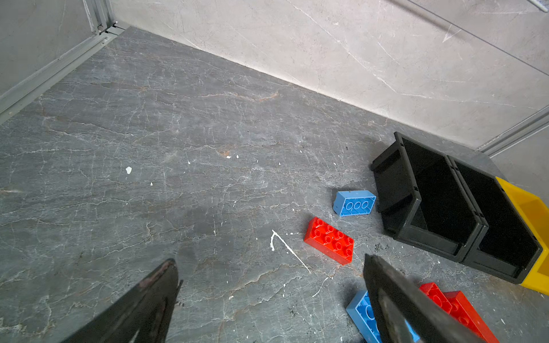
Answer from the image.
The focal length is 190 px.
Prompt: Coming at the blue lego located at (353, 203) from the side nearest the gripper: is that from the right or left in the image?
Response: left

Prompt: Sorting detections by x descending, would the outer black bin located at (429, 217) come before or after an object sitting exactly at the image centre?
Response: before

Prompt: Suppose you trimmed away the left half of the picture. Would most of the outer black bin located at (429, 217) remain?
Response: yes

